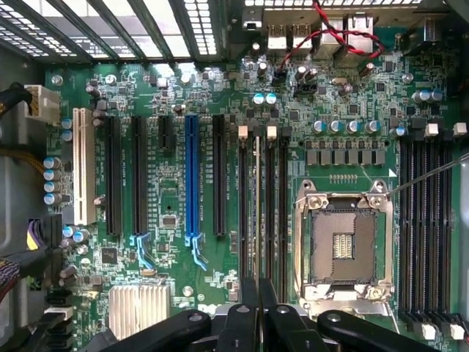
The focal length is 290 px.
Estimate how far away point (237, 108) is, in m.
0.223
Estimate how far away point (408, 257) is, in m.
0.219
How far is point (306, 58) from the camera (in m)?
0.221
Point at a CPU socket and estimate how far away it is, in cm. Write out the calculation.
Position in the image: (343, 246)
Endpoints: (293, 248), (392, 247)
Apparent span = sqrt((392 - 293)**2 + (248 - 247)**2) = 99 px
True span ~ 7.8 cm
Distance from the camera = focal length * true span / apparent span = 290 * 7.8 / 99 = 22.8 cm
